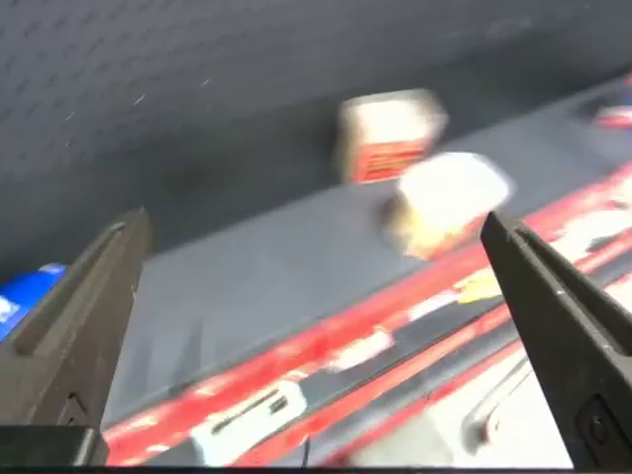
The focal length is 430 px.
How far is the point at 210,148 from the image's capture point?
528mm

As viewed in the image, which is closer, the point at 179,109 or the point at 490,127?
the point at 179,109

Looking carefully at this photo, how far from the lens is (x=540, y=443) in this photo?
1.20m

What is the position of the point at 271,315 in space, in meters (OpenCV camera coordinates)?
(-0.042, 0.074, 0.403)

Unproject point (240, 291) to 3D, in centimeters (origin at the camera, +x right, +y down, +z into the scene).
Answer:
(-7.4, 5.3, 41.3)

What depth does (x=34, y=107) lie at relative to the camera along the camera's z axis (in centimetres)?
41.2

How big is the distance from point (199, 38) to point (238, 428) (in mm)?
548

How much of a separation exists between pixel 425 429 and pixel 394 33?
39.29 inches

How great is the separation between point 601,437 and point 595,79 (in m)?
0.85

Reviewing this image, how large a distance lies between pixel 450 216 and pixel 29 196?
0.44m

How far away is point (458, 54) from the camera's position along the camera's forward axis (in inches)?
29.64

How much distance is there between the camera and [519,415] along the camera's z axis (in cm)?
122.6

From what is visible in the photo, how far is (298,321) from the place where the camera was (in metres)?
0.40

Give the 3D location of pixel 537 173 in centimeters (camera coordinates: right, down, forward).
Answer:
(28.6, -8.2, 58.0)

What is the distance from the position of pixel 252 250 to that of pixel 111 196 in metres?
0.17

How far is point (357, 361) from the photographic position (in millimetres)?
795

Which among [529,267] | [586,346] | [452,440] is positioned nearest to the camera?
[586,346]

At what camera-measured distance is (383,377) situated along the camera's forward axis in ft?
2.71

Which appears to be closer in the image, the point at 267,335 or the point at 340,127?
the point at 267,335

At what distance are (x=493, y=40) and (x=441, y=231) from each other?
1.708 feet

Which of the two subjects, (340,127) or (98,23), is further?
(340,127)

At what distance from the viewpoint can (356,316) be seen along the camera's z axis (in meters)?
0.42

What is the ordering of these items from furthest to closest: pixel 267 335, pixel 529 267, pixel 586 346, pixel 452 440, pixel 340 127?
1. pixel 452 440
2. pixel 340 127
3. pixel 267 335
4. pixel 529 267
5. pixel 586 346
